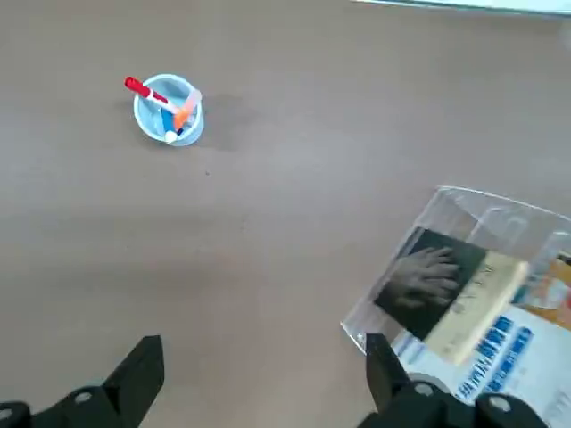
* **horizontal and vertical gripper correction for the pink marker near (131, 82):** 18.8 centimetres left; 18.9 centimetres up
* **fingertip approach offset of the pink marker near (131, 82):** 30.1 centimetres
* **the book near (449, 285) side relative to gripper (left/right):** right
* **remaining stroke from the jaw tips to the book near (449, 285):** 34.4 centimetres
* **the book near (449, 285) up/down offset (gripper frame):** 8.9 centimetres down
